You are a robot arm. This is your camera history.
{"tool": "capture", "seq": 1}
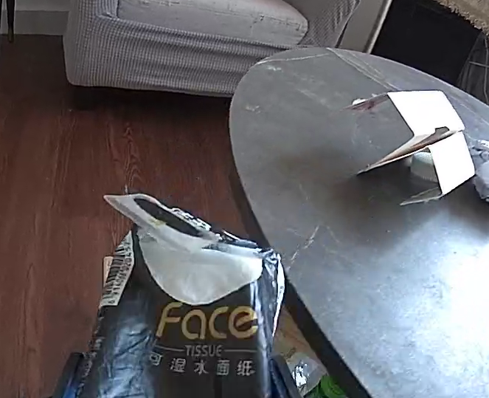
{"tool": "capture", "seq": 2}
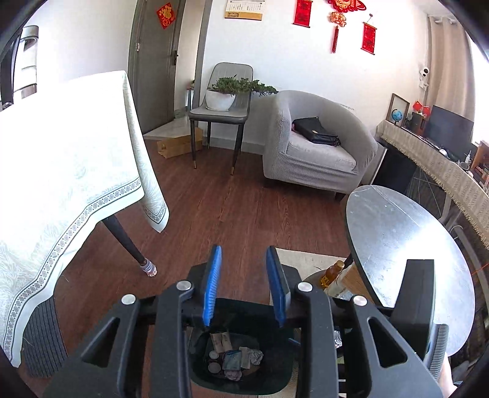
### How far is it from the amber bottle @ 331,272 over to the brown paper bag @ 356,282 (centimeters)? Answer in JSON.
{"result_cm": 22.8}

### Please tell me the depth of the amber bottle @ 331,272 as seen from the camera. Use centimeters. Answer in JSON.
{"result_cm": 55.3}

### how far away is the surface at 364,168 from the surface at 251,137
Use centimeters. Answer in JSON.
{"result_cm": 104.0}

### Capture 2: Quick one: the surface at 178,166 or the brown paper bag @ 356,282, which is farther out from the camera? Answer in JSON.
{"result": "surface at 178,166"}

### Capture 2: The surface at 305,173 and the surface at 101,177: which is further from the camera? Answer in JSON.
{"result": "surface at 305,173"}

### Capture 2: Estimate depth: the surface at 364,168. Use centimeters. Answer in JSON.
{"result_cm": 103.8}

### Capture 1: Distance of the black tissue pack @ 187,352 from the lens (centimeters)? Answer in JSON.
{"result_cm": 10.5}

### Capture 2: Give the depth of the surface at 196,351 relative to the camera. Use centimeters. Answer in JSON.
{"result_cm": 42.9}

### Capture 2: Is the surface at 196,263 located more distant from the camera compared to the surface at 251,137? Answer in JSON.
{"result": false}

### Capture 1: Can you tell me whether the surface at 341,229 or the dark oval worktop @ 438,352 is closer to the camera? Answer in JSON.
{"result": "dark oval worktop @ 438,352"}

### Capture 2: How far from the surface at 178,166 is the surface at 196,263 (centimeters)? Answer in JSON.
{"result_cm": 89.7}

